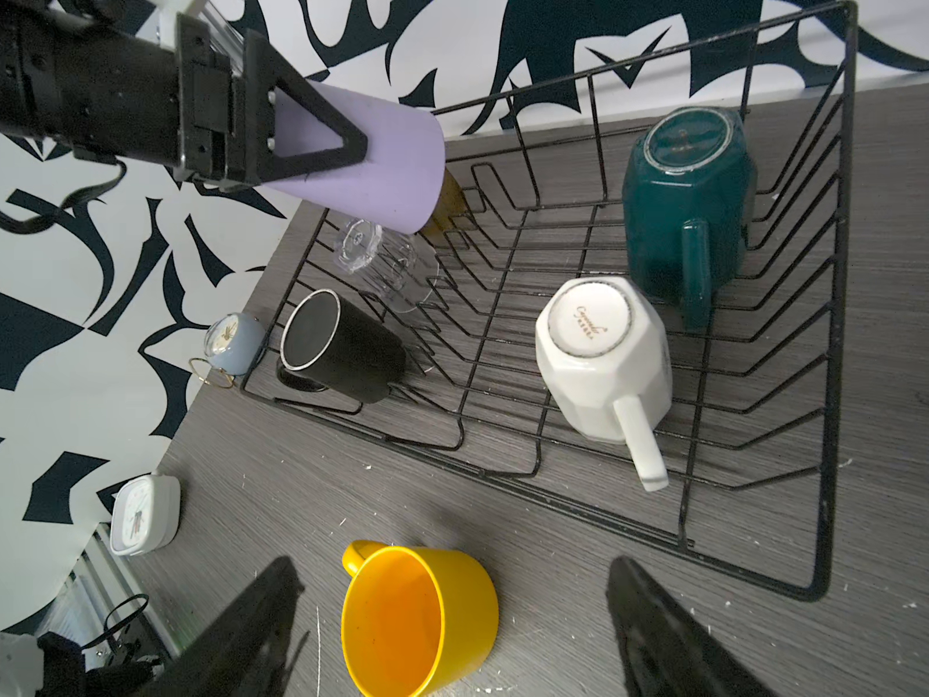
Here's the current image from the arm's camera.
State the position of the lilac tumbler relative to the fingertips of the gripper as x, y, z values in centimetres, with the camera axes being x right, y down, z forward. Answer: [-4.6, -15.8, 18.3]
